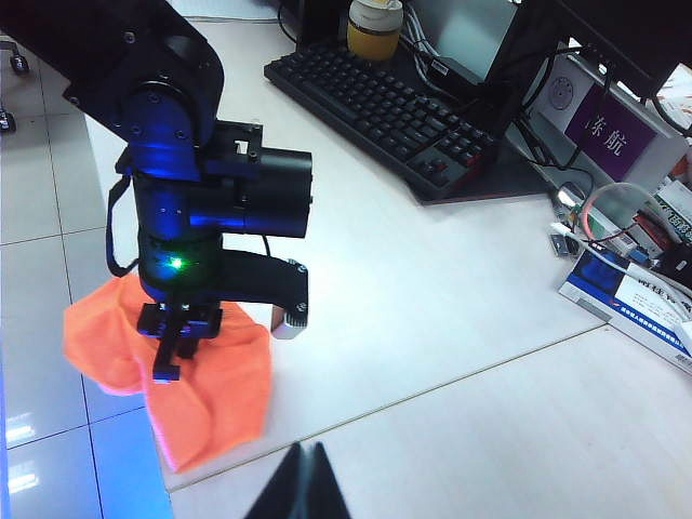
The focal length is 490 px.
the black keyboard at 378,108 camera distance	71.4 centimetres
pixel 2,117 camera distance	180.8 centimetres
the yellow jar at 375,26 camera distance	76.4 centimetres
the rag at 217,378 camera distance	40.8 centimetres
pixel 123,370 camera distance	38.5 centimetres
pixel 462,244 camera distance	62.2 centimetres
pixel 183,342 distance from lens	39.3 centimetres
est. distance pixel 568,498 to pixel 183,342	35.7 centimetres
